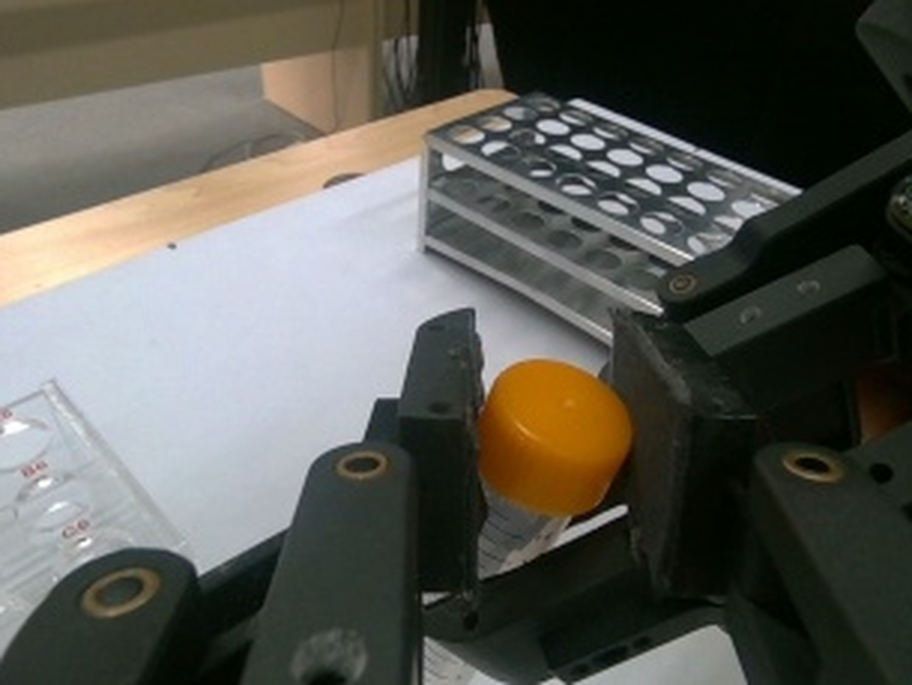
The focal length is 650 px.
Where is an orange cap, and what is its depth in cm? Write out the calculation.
Position in the image: (557, 432)
Endpoints: (486, 405), (617, 471)
Apparent size = sqrt((617 - 486)**2 + (471 - 405)**2) = 147 px
True size ~ 2.0 cm
Depth = focal length * true size / apparent size = 650 * 2.0 / 147 = 8.8 cm
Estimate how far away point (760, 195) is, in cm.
31.6
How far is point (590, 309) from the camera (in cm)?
32.4
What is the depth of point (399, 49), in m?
1.768
